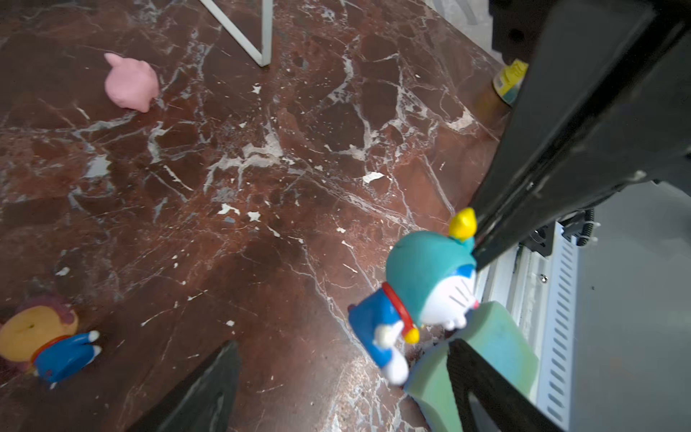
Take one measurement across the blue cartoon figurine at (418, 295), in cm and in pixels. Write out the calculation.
True size: about 4.4 cm
Opposite edges: (364, 346), (474, 244)
Apparent size = sqrt((474 - 364)^2 + (346 - 244)^2) = 150 px
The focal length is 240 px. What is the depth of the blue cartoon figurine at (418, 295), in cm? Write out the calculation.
Distance = focal length * true size / apparent size = 240 * 4.4 / 150 = 7.0 cm
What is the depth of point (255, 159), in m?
0.24
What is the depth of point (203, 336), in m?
0.18
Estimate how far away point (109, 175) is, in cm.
19.5
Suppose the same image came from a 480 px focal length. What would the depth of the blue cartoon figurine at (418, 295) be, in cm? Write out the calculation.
Distance = focal length * true size / apparent size = 480 * 4.4 / 150 = 14.1 cm
